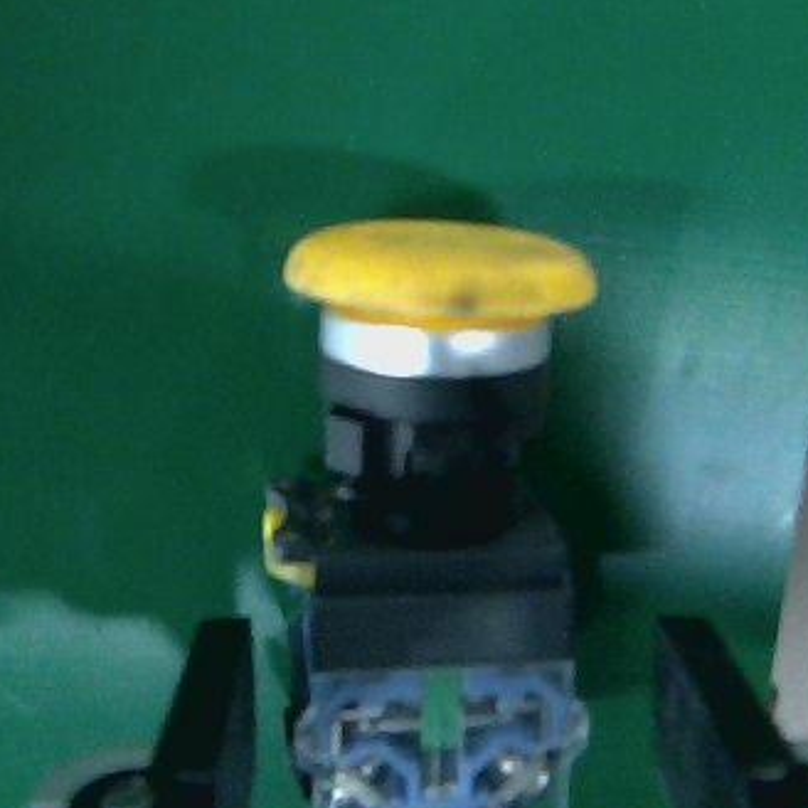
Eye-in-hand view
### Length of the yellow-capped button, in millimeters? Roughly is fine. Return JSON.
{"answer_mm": 39}

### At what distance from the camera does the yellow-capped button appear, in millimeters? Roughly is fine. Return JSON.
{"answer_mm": 134}

